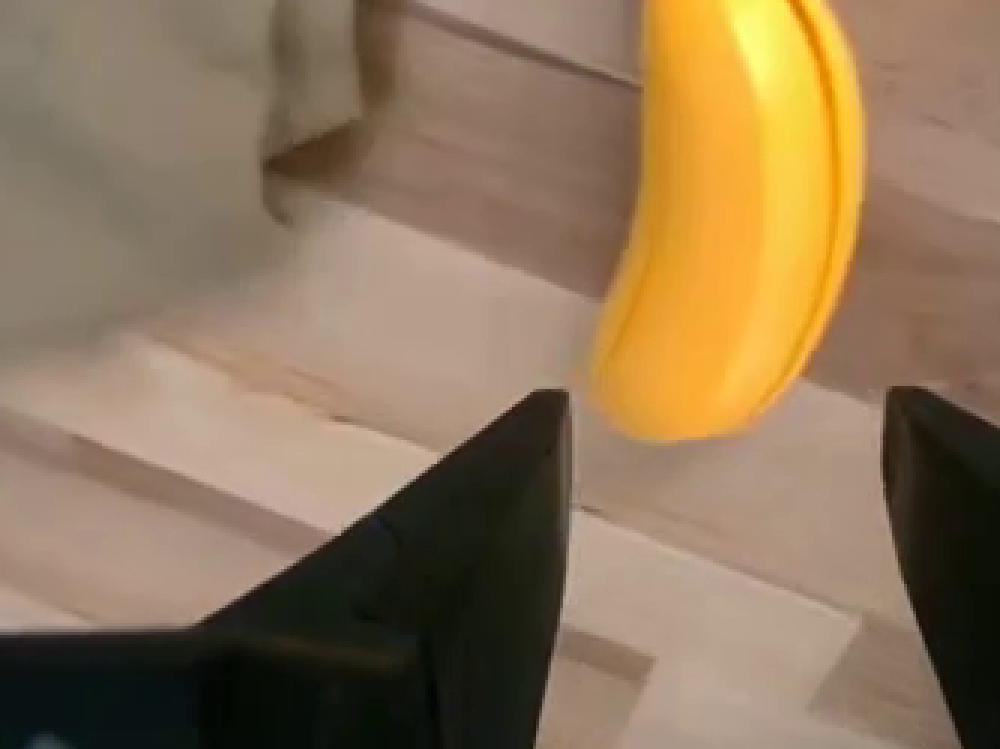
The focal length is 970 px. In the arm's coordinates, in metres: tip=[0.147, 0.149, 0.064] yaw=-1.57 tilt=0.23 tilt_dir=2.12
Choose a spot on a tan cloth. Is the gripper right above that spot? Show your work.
Tan cloth: at (13, 34)
Spot straight below the gripper: (779, 256)
Offset right in the image: about -0.139 m
Offset up in the image: about 0.023 m
Image right, in the arm's axes = (cos(yaw), sin(yaw)) = (cos(-1.57), sin(-1.57)) = (0.001, -1.000)
Image up, in the arm's axes = (-sin(yaw), cos(yaw)) = (1.000, 0.001)
Move = offset right * image right + offset up * image up = -0.139 * (0.001, -1.000) + 0.023 * (1.000, 0.001) = (0.023, 0.139) m
Target = tip + move = (0.147, 0.149) + (0.023, 0.139) = (0.170, 0.288) m
Length of the move = sqrt(0.023^2 + 0.139^2) = 0.141 m
Lined up (within 0.02 m)? 0.141 >= 0.02, so no
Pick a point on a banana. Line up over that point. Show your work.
Banana: at (726, 289)
Spot straight below the gripper: (779, 256)
Offset right in the image: about -0.008 m
Offset up in the image: about -0.007 m
Image right, in the arm's axes = (cos(yaw), sin(yaw)) = (cos(-1.57), sin(-1.57)) = (0.001, -1.000)
Image up, in the arm's axes = (-sin(yaw), cos(yaw)) = (1.000, 0.001)
Move = offset right * image right + offset up * image up = -0.008 * (0.001, -1.000) + (-0.007) * (1.000, 0.001) = (-0.007, 0.008) m
Target = tip + move = (0.147, 0.149) + (-0.007, 0.008) = (0.140, 0.157) m
Length of the move = sqrt((-0.007)^2 + 0.008^2) = 0.011 m
Lined up already (within 0.02 m)? 0.011 < 0.02, so yes
